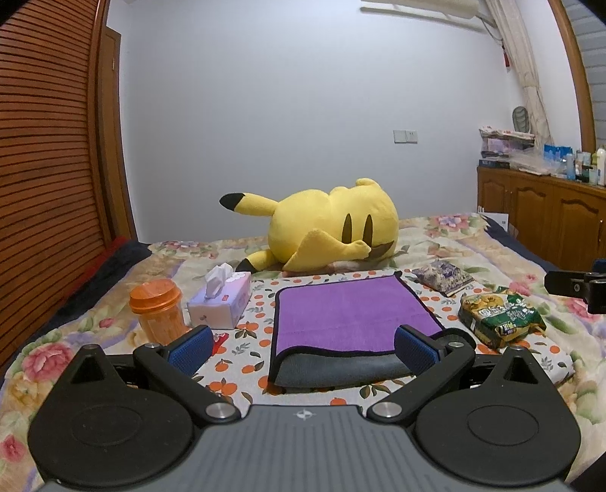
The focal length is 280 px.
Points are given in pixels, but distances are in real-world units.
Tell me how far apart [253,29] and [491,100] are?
70.18 inches

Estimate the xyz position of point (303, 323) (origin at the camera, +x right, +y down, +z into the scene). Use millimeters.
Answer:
(-5, 110, 498)

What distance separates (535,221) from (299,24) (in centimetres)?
191.1

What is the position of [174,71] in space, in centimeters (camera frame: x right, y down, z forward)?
(-89.0, -129.6, 143.5)

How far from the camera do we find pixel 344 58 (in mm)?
1474

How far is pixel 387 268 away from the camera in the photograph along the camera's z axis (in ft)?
2.560

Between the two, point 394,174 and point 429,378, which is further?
point 394,174

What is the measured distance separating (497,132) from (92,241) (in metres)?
2.244

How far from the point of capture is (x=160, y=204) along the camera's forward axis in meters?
1.755

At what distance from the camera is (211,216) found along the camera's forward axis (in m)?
1.805

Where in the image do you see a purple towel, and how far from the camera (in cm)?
(349, 314), 51.4 cm

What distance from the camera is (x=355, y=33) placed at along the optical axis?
4.613ft

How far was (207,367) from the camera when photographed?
15.54 inches

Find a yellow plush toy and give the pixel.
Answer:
[325, 226]

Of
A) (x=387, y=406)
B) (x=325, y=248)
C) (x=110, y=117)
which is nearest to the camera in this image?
(x=387, y=406)

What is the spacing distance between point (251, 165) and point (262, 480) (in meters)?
1.820

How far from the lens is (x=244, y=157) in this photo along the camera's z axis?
1681 millimetres

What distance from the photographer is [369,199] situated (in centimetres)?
76.4

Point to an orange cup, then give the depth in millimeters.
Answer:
(157, 310), 337 millimeters

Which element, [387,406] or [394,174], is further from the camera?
[394,174]
